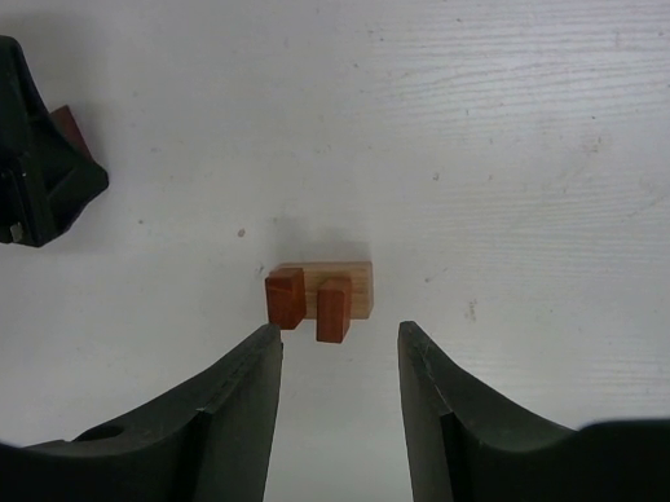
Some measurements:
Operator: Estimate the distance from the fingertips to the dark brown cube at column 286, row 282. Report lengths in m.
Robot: 0.131 metres
